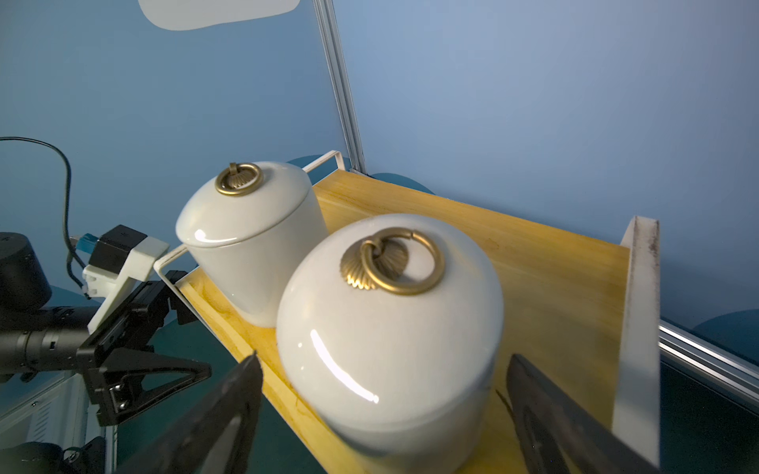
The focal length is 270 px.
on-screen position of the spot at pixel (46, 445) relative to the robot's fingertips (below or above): below
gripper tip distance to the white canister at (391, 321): 3.5 centimeters
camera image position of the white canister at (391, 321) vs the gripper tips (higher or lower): higher
